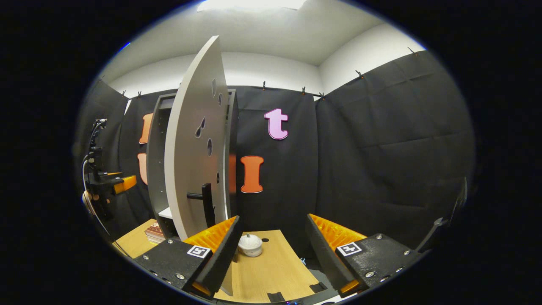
1. Which sits closer to the camera, the surface at (358, 201) or the surface at (252, 158), in this frame?
the surface at (358, 201)
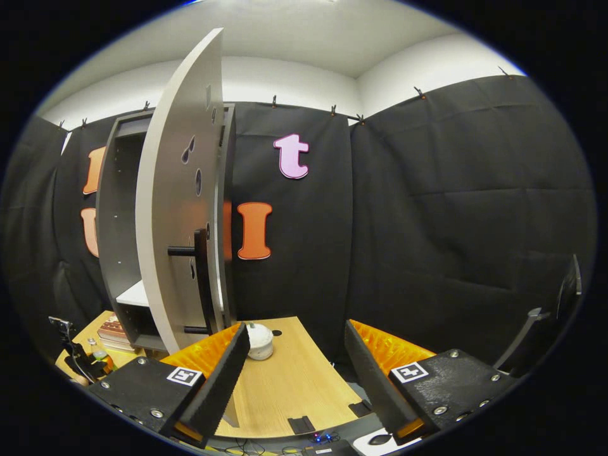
2. Which sits closer to the camera, the surface at (408, 253) or the surface at (242, 94), in this frame?
the surface at (408, 253)
